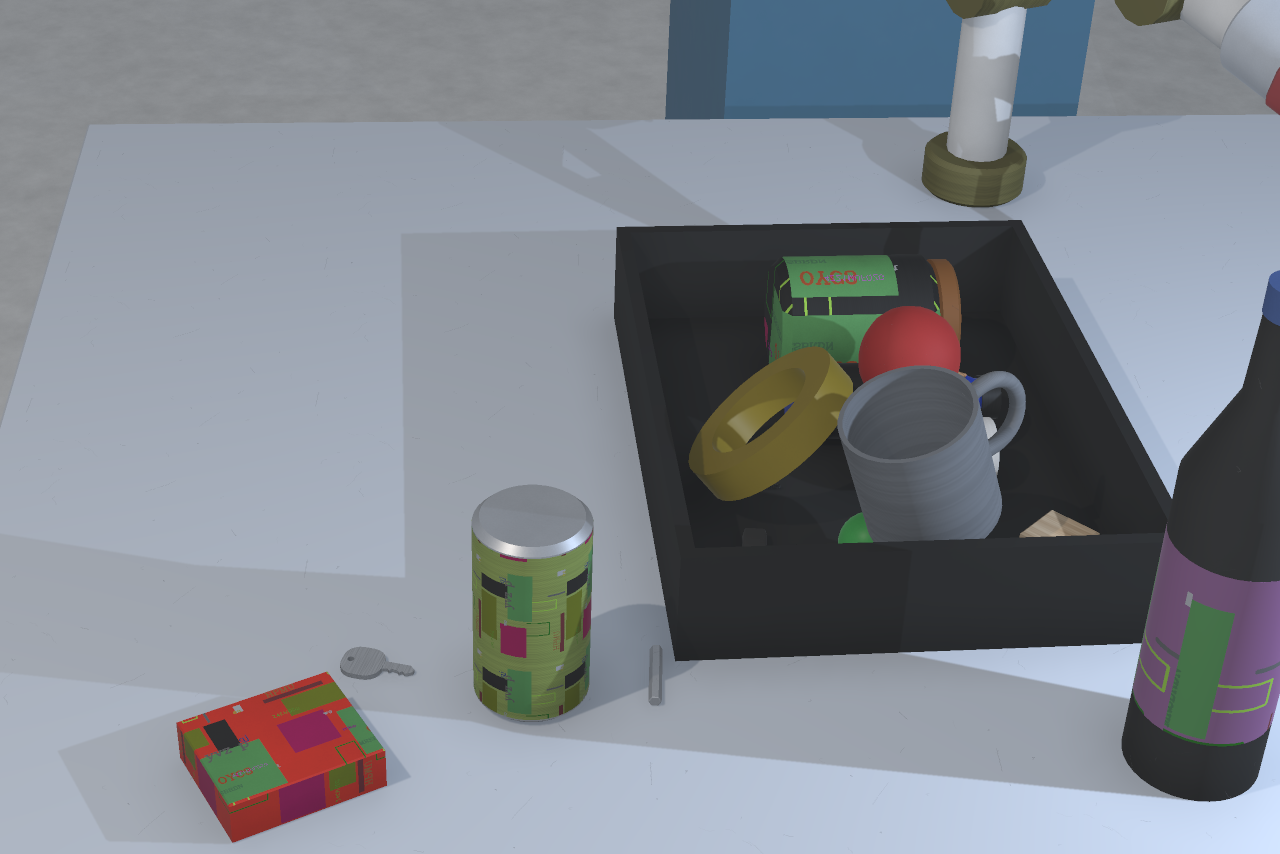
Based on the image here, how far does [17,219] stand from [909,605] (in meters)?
2.330

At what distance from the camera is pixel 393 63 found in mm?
3766

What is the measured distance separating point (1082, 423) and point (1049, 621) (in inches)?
7.74

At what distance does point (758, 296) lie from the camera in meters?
1.552

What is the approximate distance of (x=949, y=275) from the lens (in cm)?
145.1

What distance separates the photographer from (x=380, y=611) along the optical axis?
4.124ft

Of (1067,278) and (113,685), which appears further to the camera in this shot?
(1067,278)

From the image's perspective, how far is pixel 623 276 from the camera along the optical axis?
1.477 meters

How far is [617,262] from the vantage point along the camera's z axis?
1.519m

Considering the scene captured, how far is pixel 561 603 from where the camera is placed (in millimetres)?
1133

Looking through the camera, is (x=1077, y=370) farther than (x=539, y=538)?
Yes

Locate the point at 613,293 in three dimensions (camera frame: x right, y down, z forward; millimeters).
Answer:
(-20, -101, 1589)

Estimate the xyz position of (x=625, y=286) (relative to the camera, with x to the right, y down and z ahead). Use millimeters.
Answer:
(-10, -98, 1464)

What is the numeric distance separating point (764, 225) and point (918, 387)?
12.18 inches

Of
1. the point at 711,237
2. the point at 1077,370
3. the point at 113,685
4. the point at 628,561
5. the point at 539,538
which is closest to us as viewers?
the point at 539,538

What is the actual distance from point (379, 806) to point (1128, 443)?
1.690 ft

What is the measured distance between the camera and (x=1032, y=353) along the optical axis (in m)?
1.498
